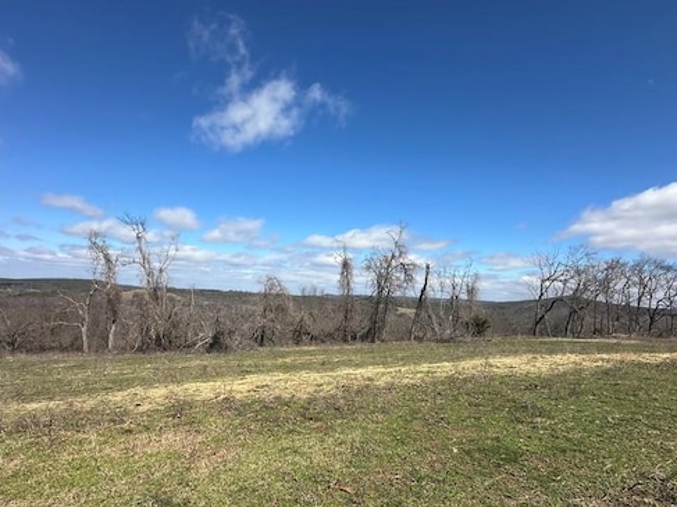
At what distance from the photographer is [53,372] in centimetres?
1343

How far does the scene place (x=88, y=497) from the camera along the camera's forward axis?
4277mm

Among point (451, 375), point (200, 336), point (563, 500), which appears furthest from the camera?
point (200, 336)

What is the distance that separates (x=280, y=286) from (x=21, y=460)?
23.3 metres

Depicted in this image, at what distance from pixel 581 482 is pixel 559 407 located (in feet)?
11.9

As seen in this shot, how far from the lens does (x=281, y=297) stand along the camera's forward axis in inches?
1124

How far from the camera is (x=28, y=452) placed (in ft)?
18.9

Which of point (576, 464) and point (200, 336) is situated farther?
point (200, 336)

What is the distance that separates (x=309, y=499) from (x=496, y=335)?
3461 cm

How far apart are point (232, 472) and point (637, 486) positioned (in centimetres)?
421

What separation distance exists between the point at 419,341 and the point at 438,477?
992 inches

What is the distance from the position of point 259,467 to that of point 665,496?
4.13 m

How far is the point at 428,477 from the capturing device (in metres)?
4.59

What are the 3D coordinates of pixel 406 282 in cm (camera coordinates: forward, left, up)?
(3215, -500, -225)

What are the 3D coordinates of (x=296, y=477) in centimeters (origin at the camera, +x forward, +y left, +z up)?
(470, 46, -247)

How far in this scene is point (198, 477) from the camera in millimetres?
4765

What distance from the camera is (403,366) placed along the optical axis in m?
14.3

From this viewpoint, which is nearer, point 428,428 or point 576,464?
point 576,464

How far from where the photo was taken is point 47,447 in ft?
19.4

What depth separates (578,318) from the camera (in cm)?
3928

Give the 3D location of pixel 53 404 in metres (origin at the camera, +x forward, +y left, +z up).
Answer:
(8.58, 5.59, -3.00)

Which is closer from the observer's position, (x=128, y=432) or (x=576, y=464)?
(x=576, y=464)

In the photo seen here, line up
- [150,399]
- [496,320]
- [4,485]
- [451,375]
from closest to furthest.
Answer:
1. [4,485]
2. [150,399]
3. [451,375]
4. [496,320]
